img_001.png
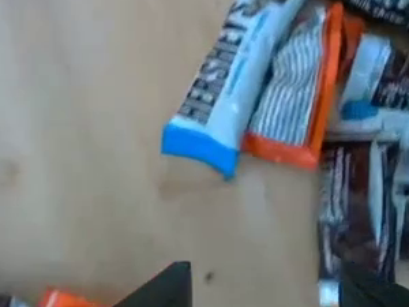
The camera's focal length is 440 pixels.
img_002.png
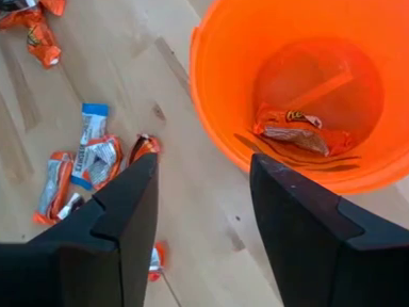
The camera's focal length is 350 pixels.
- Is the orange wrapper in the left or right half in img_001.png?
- Right
